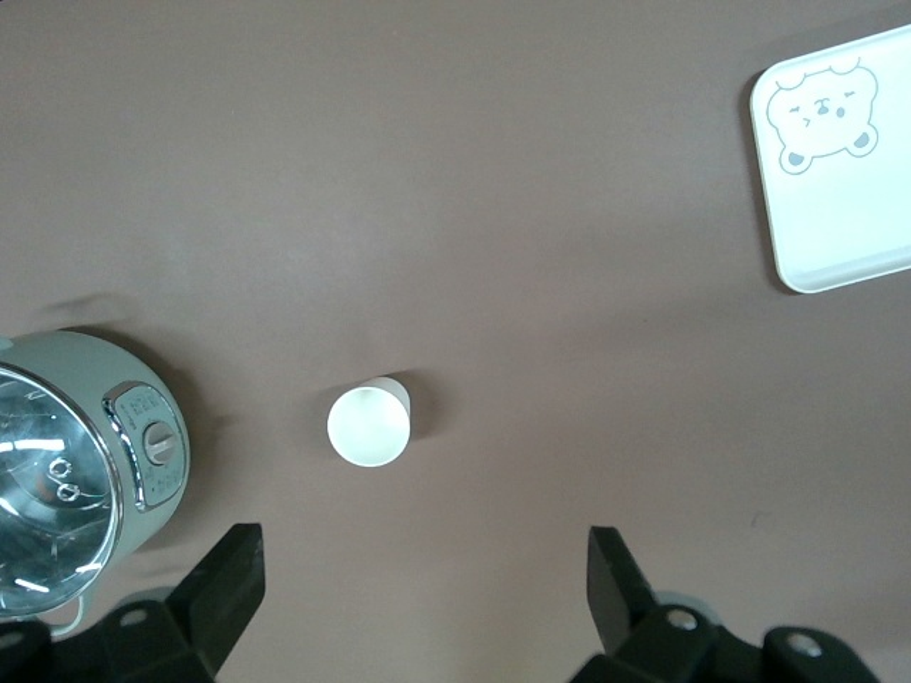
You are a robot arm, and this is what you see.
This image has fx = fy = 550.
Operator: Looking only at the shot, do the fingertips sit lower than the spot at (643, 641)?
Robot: No.
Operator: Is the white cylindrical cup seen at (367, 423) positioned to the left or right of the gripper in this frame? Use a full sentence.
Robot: The white cylindrical cup seen at (367, 423) is positioned to the gripper's left.
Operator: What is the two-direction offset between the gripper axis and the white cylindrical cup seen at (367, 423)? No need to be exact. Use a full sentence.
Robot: To center the white cylindrical cup seen at (367, 423) on the tool axis, the gripper moves 0.08 m to the left and 0.04 m down.
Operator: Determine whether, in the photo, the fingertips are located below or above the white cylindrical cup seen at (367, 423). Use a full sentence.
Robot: The fingertips appear below the white cylindrical cup seen at (367, 423) in the photo.
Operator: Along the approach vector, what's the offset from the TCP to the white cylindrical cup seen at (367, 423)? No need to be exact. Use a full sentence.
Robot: The gripper's remaining advance to be level with the white cylindrical cup seen at (367, 423) is 0.34 m.
